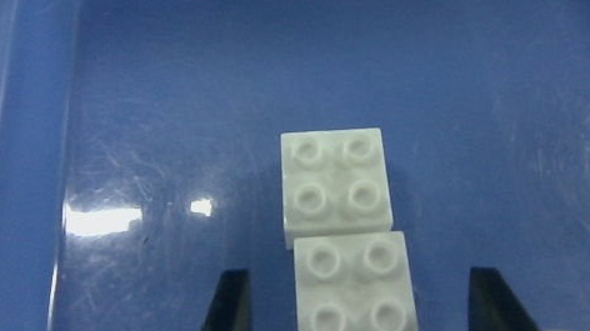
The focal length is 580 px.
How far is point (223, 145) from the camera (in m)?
0.222
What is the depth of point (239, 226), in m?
0.205
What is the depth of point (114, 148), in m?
0.221
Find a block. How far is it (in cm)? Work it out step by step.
Position in the image: (356, 311)
Endpoints: (296, 303), (411, 294)
Size in the image = √((411 − 296)² + (303 − 294)²) = 115 px
Actual size ≈ 3.3 cm
Distance = focal length × actual size ÷ size in the image = 580 × 3.3 ÷ 115 = 16.6 cm
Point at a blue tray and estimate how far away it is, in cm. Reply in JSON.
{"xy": [504, 9], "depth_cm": 25.3}
